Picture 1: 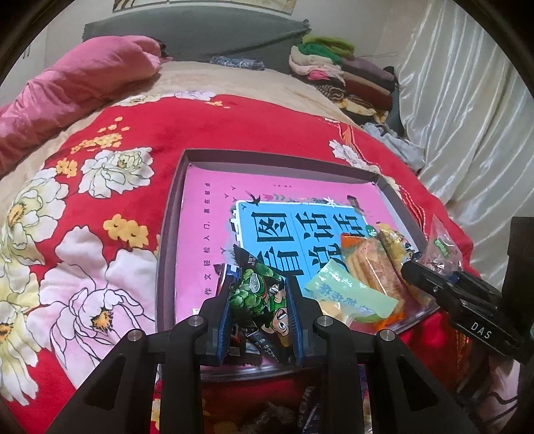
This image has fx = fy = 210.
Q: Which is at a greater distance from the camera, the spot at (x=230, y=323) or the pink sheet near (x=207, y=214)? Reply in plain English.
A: That's the pink sheet near (x=207, y=214).
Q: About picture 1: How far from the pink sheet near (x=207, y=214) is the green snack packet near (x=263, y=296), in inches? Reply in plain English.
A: Looks like 5 inches.
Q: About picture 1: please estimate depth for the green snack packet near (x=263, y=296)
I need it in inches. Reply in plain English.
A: 4 inches, roughly.
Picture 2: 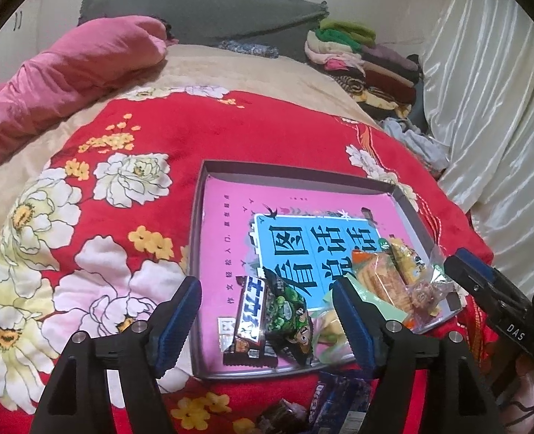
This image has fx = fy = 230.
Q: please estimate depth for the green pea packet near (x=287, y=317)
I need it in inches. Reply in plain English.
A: It's roughly 5 inches from the lens.
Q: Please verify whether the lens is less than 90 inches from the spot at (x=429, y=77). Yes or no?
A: yes
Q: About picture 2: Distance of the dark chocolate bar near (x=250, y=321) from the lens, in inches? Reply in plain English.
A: It's 6 inches away.
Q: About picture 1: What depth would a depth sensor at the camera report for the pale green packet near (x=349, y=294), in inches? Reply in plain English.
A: 6 inches, roughly.
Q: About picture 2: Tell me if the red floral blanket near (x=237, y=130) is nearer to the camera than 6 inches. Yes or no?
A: no
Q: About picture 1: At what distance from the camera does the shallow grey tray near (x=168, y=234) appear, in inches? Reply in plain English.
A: It's about 6 inches away.
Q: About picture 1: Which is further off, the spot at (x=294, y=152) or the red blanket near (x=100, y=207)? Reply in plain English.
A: Probably the spot at (x=294, y=152).
